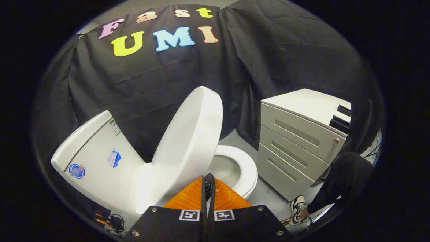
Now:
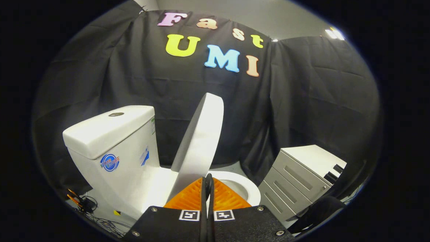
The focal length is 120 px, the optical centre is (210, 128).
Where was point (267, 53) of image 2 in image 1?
[220, 19]
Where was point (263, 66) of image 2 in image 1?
[219, 31]
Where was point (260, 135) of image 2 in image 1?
[245, 97]
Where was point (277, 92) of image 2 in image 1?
[244, 50]
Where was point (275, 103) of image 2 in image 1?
[247, 61]
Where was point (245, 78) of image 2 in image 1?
[205, 46]
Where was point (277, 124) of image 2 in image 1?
[257, 81]
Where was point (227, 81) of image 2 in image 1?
[186, 56]
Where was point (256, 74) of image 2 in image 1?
[215, 40]
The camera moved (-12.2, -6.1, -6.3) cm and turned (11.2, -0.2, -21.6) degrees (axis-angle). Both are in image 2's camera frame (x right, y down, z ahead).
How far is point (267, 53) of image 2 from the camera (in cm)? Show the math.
In image 1: (220, 19)
Lens distortion: too large to triangulate
Depth by eye: about 110.8 cm
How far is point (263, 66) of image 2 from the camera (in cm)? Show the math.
In image 1: (219, 31)
Lens distortion: too large to triangulate
Depth by eye: about 113.3 cm
